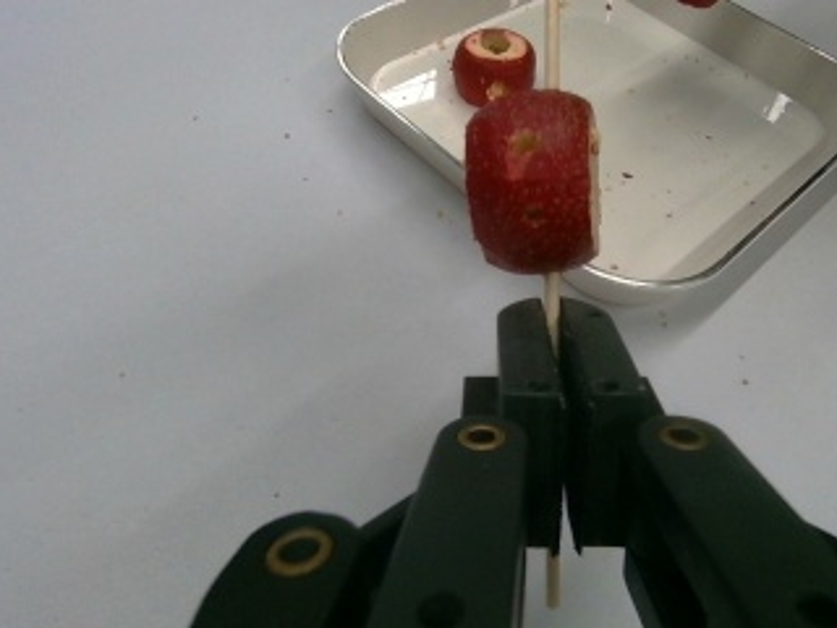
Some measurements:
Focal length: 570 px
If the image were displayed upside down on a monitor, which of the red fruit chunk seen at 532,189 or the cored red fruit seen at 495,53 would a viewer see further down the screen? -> The cored red fruit
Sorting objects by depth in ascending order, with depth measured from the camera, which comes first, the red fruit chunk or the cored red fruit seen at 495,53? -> The red fruit chunk
